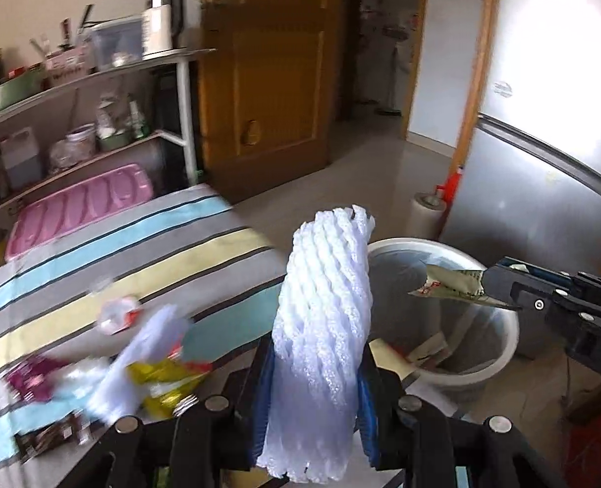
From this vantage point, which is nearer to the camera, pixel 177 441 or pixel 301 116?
pixel 177 441

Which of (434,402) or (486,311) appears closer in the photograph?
(434,402)

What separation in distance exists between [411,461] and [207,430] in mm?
49

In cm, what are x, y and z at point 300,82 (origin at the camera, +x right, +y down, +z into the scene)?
(-0.3, -78.9, 134.0)

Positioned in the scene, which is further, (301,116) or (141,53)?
(301,116)

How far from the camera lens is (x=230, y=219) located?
1.274ft

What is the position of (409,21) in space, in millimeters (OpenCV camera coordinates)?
(1257, -2694, 2748)

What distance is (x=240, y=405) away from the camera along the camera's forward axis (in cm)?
7.5

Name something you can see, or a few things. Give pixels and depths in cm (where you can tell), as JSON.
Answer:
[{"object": "striped tablecloth", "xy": [68, 283], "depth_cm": 28.0}, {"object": "metal shelf", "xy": [43, 97]}, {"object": "fridge", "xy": [564, 124]}, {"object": "white trash bin", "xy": [489, 362], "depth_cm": 28.3}, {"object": "plastic cup", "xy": [118, 315], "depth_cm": 25.0}, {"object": "brown bar wrapper", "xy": [53, 436]}]

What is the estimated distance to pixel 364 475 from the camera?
0.503 ft

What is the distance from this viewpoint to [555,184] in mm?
523

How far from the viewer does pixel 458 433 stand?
0.06 metres

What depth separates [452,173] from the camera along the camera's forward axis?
1182mm

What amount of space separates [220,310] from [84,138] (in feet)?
3.58

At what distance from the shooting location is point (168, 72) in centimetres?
111.8

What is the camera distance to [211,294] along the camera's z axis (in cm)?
28.2

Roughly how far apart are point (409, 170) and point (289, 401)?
6.708 feet

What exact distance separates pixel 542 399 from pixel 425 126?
2266mm
